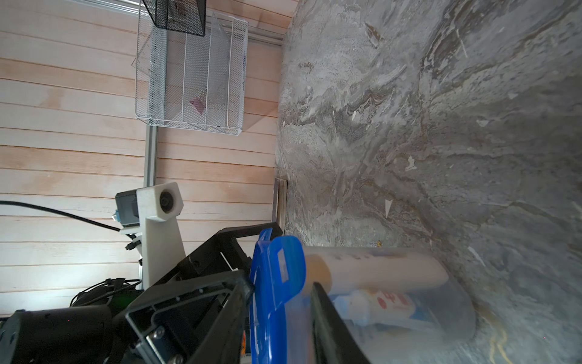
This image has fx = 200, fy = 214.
Estimate how far from the lens the blue lid near <277, 268> is. Answer: 109 millimeters
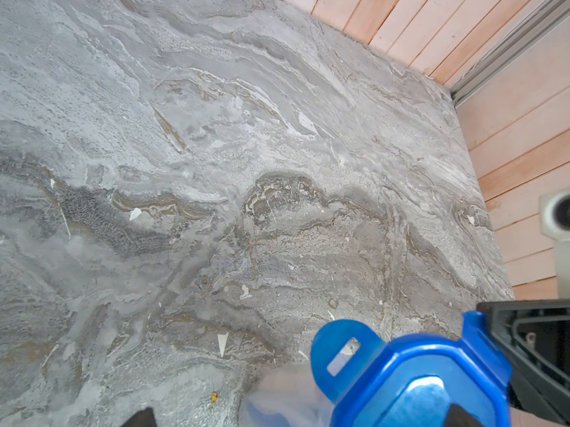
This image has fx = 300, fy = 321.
Estimate how far from the lens the blue clip lid near <394, 389> is. Answer: 127 millimeters
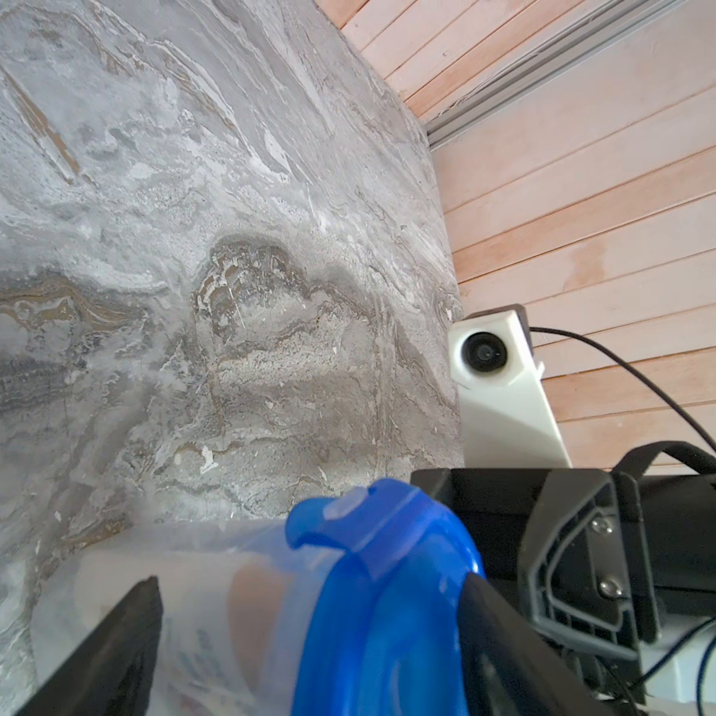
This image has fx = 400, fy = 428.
Estimate how far from the lens the blue lid near <382, 642> is. Answer: 90 millimeters
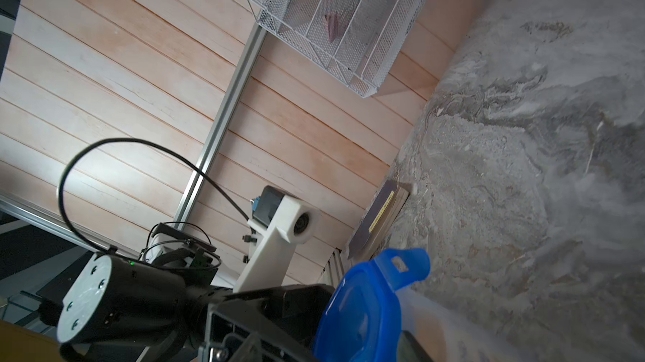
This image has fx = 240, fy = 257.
Estimate how far from the lens the blue lid near <374, 330> is. Answer: 112 millimeters
